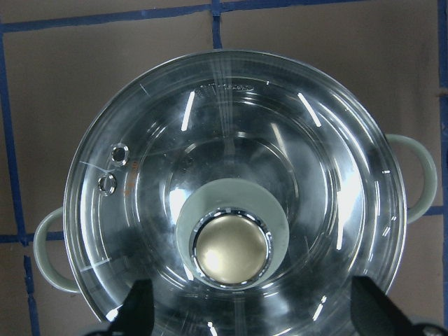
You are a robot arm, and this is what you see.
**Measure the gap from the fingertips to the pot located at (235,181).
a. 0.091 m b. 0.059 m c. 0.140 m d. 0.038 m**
b

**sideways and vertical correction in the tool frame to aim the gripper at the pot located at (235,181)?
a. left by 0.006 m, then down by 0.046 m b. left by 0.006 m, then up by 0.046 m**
b

